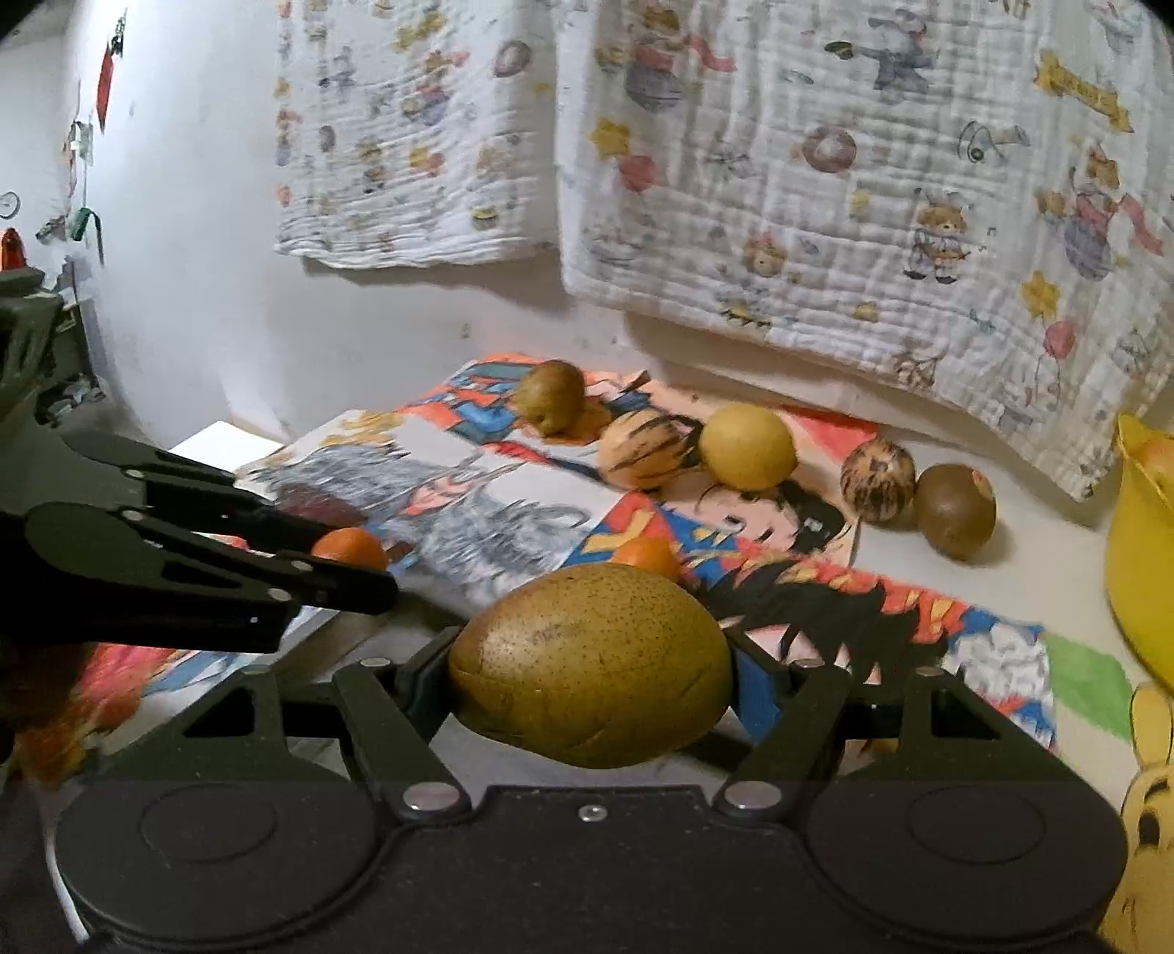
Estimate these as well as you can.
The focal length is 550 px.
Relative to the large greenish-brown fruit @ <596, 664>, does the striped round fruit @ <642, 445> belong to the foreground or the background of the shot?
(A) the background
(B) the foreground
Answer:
(A)
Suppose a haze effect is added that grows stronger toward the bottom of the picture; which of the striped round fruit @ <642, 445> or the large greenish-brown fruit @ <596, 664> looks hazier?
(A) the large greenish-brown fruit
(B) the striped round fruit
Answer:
(A)
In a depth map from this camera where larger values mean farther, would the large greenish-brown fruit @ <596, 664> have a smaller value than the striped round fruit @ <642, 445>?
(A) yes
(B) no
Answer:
(A)
